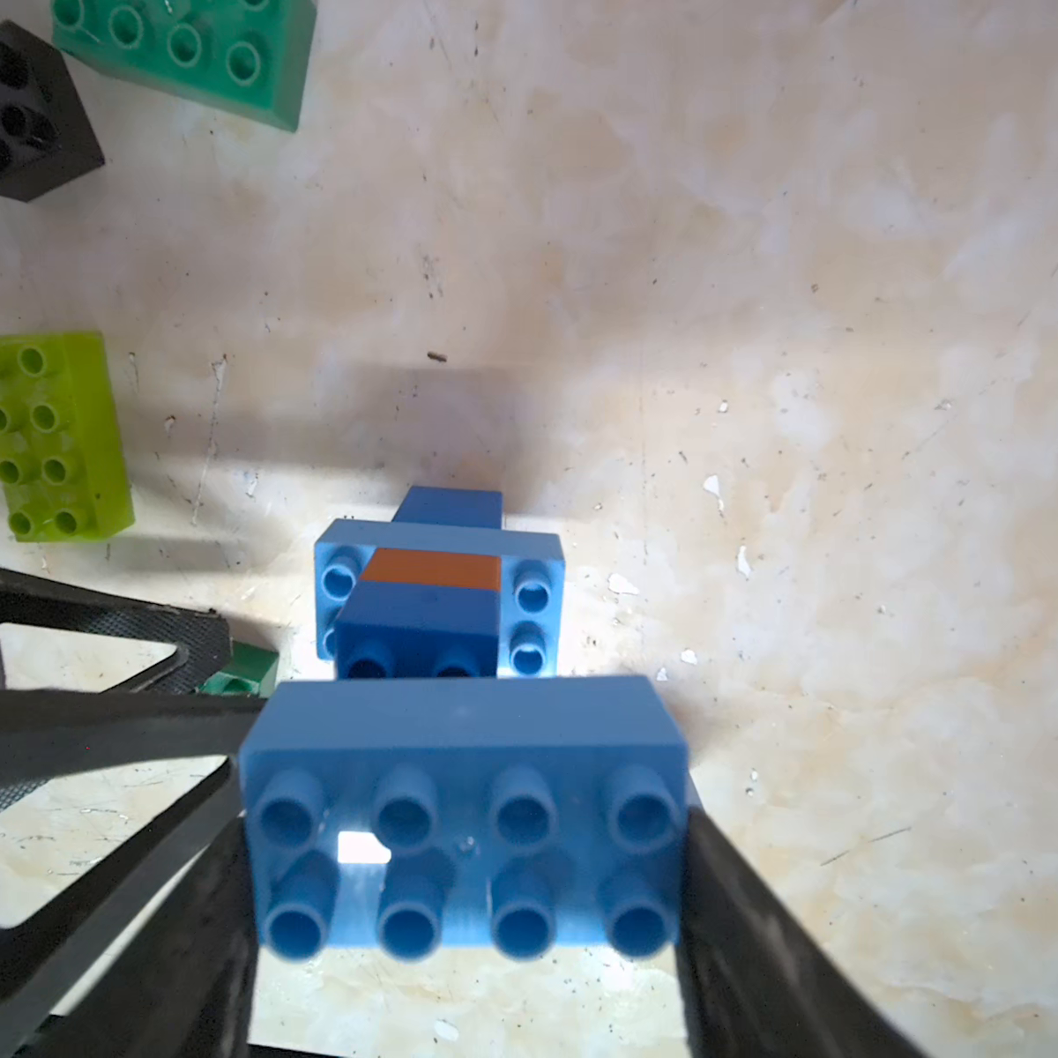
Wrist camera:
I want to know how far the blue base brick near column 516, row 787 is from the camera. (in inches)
The camera is 3.1 inches from the blue base brick near column 516, row 787.
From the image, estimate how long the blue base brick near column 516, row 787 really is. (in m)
Somewhere around 0.059 metres.
